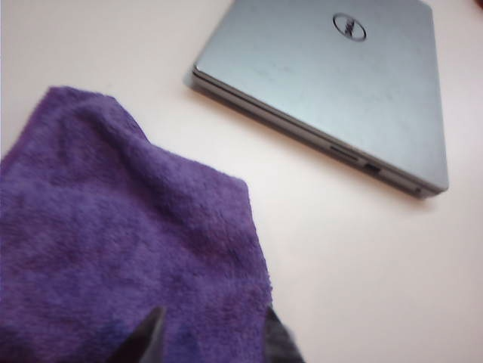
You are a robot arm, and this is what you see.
Operator: Would the lens need a longer focus distance for the laptop than for the rag?
Robot: yes
Operator: In an image editor, if I drag the gripper horizontally until it overlaps the rag, which direction, right or left, do I drag?
Robot: left
Operator: Suppose a depth-based mist overlay is applied to the picture. Which of the rag or the laptop would be hidden more by the mist?
Robot: the laptop
Operator: If a pointer moved straight across the picture from right to left, would it pass the laptop before the rag?
Robot: yes
Operator: Which way must the camera pan, right or left, for the laptop to leave the frame without ever passing the middle?
Robot: left
